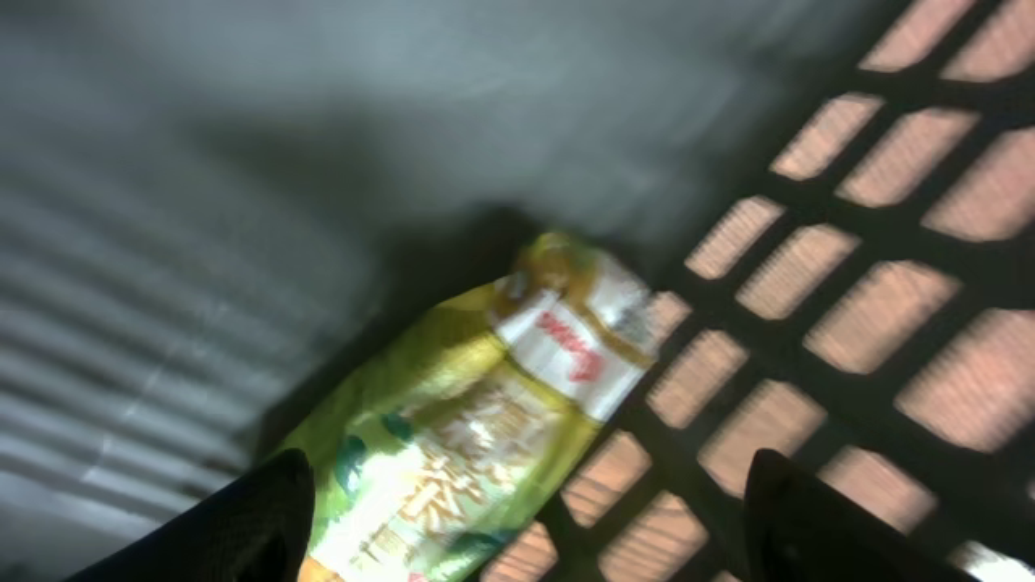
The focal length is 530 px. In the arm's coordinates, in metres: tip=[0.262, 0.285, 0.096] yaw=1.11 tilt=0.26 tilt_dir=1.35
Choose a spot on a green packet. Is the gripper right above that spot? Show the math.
Green packet: pixel (443, 442)
Going straight down, the gripper lands at: (480, 377)
Gap right in the image ≈ -0.009 m
Gap up in the image ≈ -0.015 m
Image right, in the arm's axes = (cos(yaw), sin(yaw)) = (cos(1.11), sin(1.11)) = (0.445, 0.896)
Image up, in the arm's axes = (-sin(yaw), cos(yaw)) = (-0.896, 0.445)
Move = gap right · image right + gap up · image up = -0.009 · (0.445, 0.896) + (-0.015) · (-0.896, 0.445) = (0.009, -0.015) m
Target = tip + move = (0.262, 0.285) + (0.009, -0.015) = (0.271, 0.270) m
Distance to move = √(0.009² + (-0.015)²) = 0.017 m
Lined up (within 0.02 m)? 0.017 < 0.02, so yes
